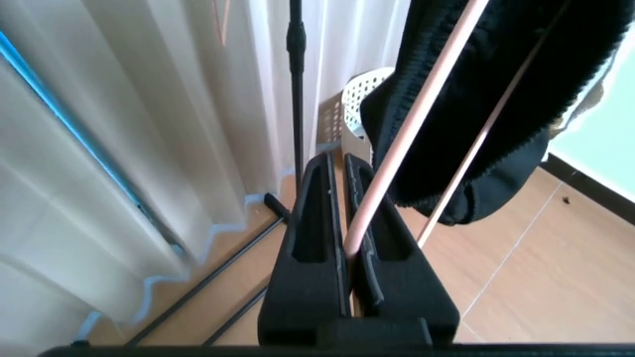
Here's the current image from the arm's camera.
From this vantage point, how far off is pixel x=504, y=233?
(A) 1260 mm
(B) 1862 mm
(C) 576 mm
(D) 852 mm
(A)
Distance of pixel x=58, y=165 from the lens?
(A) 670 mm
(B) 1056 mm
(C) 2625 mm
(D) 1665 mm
(A)
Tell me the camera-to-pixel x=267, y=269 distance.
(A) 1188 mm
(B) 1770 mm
(A)
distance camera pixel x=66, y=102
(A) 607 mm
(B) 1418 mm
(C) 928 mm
(A)
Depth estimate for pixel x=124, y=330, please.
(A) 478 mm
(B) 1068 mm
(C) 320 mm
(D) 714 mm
(B)
